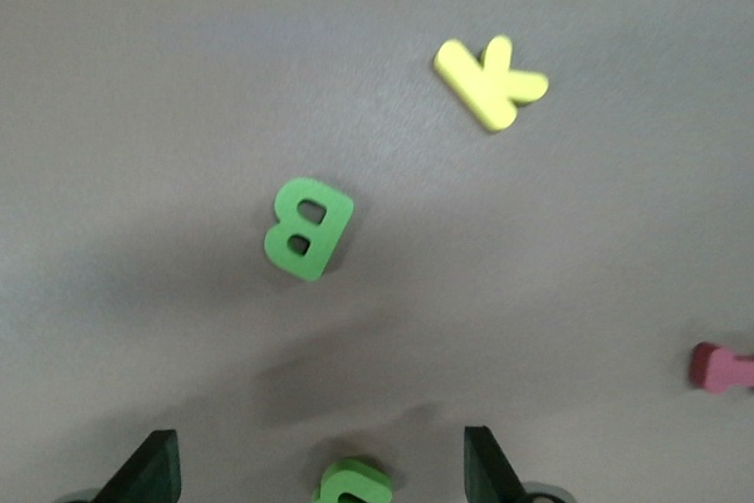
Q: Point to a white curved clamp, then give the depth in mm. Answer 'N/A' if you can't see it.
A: N/A
Q: whats the distance to the pink letter from the gripper fingers
Answer 'N/A' if you can't see it.
A: It's 141 mm.
Q: Locate a small green letter and estimate the distance from the camera (mm). Answer 'N/A' if you can't see it.
A: (352, 497), 180 mm
